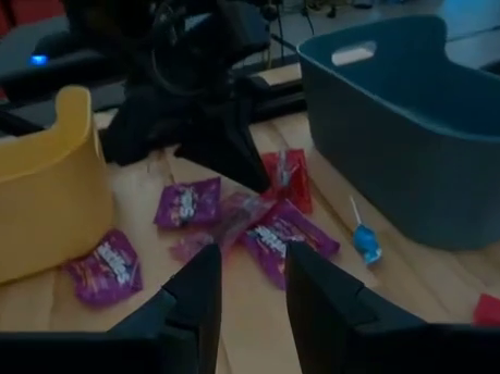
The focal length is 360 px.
In a mirrored copy of this image, which would be further right, the magenta packet at column 106, row 272 or the purple packet at column 188, row 204?
the magenta packet
After trading the spots of the purple packet at column 188, row 204 and the magenta packet at column 106, row 272, which way would the purple packet at column 188, row 204 have moved in the picture, right or left?
left
Discarding the one that sits higher in the picture, which of the magenta packet at column 106, row 272 or the purple packet at column 188, row 204 is kept?
the magenta packet
Were the photo printed and hung upside down on a wall, which of the magenta packet at column 106, row 272 or the purple packet at column 188, row 204 would be seen nearer the ceiling?
the magenta packet
